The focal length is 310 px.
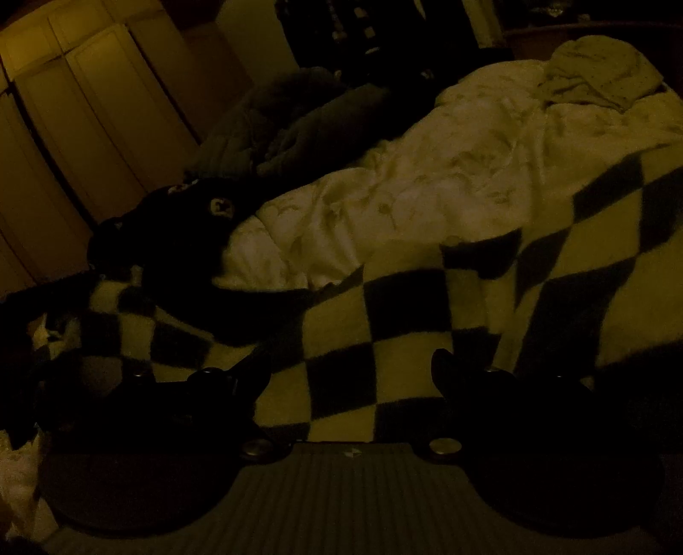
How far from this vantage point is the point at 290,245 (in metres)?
0.406

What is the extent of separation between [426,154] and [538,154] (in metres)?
0.181

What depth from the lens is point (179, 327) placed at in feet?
1.006

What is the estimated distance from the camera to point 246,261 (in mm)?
399

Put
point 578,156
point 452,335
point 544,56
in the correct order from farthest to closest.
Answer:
point 544,56
point 578,156
point 452,335

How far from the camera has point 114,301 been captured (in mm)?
300

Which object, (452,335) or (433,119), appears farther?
(433,119)

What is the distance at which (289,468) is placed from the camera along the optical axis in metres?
0.052

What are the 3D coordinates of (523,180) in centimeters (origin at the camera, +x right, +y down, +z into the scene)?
(19.0, -10.9, 30.0)

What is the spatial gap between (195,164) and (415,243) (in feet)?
1.771

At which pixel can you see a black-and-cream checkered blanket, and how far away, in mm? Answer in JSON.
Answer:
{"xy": [427, 319], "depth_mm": 224}

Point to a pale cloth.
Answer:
(597, 72)

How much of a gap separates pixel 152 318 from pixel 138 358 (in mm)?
50

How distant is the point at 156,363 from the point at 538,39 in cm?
169.7

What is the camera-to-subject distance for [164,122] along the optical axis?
129.9cm

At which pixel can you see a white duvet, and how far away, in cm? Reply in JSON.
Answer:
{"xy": [427, 183], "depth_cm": 35.8}

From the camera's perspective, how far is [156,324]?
0.984 feet

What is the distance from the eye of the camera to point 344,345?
242 mm

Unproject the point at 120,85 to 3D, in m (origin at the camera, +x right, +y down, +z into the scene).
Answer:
(-1.200, -1.011, 1.079)
